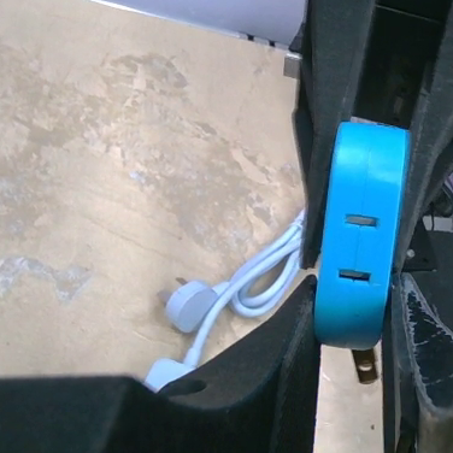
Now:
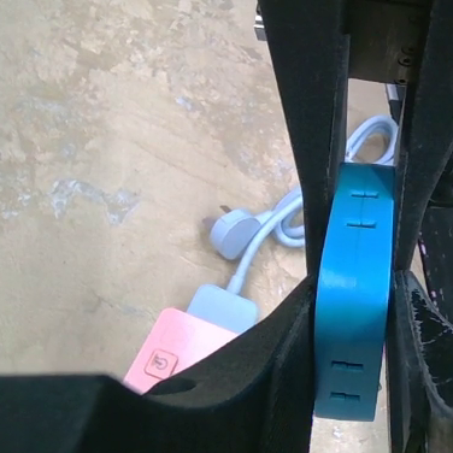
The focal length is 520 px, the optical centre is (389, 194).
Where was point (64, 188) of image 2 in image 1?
[10, 266]
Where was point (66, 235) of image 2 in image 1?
[11, 315]
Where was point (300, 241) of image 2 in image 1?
[259, 310]
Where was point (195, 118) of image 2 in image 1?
[150, 192]
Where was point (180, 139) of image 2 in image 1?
[133, 212]
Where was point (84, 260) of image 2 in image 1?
[30, 341]
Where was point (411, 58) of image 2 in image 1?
moved
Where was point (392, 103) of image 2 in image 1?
hidden
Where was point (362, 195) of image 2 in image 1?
moved
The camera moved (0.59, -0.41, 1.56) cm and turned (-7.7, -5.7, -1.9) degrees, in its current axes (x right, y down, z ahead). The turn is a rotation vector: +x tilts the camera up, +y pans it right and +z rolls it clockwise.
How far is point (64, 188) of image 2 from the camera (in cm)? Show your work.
Match in image 1: (10, 266)
Lens distortion: too large to triangulate
Depth by eye ≈ 37.0 cm
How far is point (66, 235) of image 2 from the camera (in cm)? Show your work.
Match in image 1: (11, 315)
Lens distortion: too large to triangulate
Depth by eye ≈ 35.4 cm
